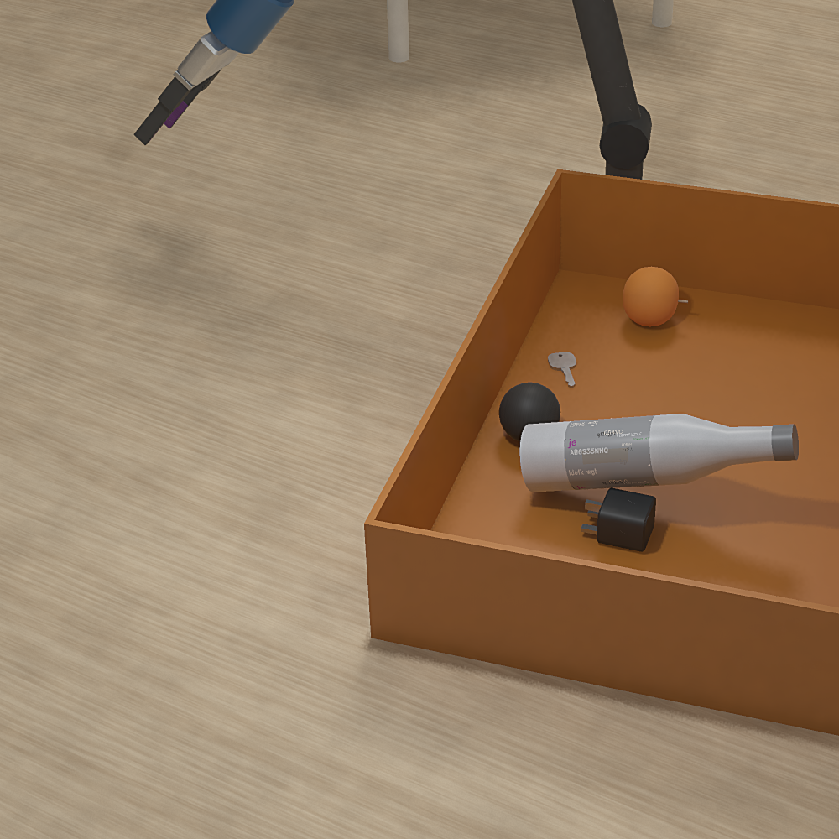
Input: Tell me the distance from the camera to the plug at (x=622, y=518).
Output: The plug at (x=622, y=518) sits about 1.39 m away.
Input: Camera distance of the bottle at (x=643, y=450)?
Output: Roughly 1.39 m from the viewpoint.
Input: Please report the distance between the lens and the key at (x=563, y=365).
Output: 1.63 m or so.
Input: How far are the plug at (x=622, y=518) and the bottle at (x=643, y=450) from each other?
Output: Best guess: 0.06 m.
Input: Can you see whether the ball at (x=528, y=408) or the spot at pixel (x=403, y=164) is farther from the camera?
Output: My answer is the spot at pixel (x=403, y=164).
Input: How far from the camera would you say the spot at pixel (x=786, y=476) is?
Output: Maybe 1.49 m.
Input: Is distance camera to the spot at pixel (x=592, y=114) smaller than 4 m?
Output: Yes
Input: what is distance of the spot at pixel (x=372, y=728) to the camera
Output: Its depth is about 1.26 m.
